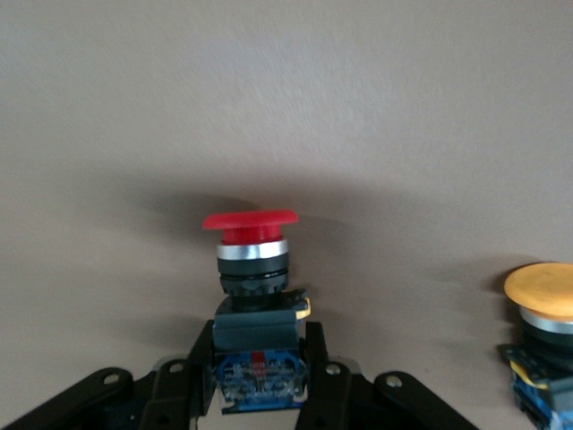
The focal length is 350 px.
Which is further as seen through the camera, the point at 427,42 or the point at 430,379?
the point at 430,379

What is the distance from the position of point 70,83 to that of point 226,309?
0.125m

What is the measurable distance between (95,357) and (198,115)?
13.7cm

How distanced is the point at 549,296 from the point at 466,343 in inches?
1.83

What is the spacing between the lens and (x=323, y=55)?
0.503 feet

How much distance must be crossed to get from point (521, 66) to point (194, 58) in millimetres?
146

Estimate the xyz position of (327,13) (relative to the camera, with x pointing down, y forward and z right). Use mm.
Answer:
(-88, 150, 17)

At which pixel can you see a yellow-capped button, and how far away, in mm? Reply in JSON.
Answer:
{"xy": [543, 331], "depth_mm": 151}

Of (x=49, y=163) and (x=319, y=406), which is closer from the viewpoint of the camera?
(x=319, y=406)

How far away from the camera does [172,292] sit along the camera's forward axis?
0.173m

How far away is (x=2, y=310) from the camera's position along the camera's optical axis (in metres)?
0.176

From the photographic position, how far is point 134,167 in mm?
163

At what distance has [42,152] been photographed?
0.533ft

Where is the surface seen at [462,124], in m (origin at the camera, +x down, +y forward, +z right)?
(-0.042, 0.157, 0.079)

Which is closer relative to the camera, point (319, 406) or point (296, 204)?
point (319, 406)

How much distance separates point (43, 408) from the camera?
0.098 m

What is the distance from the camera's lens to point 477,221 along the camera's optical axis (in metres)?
0.165

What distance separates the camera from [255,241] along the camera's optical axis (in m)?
0.137
